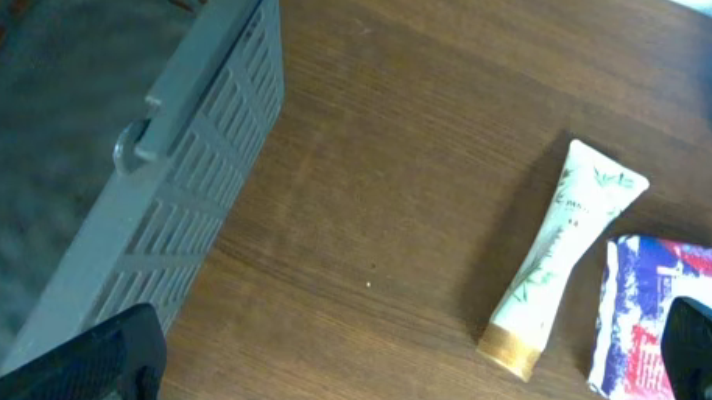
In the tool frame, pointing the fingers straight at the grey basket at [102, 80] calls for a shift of 266 millimeters to the left and 60 millimeters down.
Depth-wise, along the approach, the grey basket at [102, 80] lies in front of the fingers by 336 millimeters.
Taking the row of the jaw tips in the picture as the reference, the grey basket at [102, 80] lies above it.
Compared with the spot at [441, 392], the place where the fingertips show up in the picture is higher.
